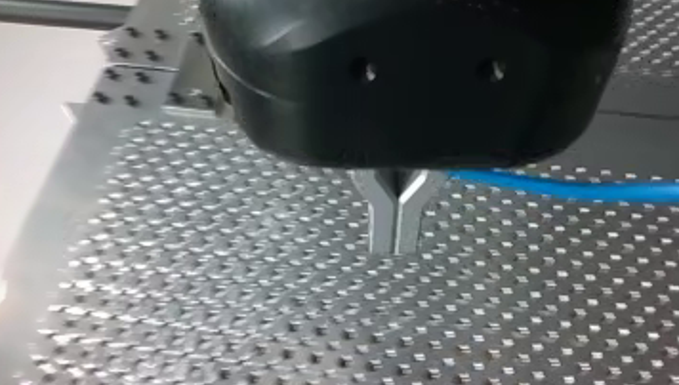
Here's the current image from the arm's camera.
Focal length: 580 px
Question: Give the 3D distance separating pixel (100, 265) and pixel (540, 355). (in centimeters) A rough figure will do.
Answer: 33 cm.

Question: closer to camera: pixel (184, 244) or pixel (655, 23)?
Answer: Pixel (184, 244).

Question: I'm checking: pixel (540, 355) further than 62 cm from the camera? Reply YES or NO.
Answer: NO.

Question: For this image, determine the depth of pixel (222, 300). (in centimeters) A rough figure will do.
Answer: 43 cm.

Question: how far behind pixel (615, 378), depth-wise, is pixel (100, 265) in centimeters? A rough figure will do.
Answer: 7 cm.

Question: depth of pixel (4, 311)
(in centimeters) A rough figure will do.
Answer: 43 cm.

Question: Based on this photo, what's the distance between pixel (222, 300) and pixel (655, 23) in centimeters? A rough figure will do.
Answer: 49 cm.

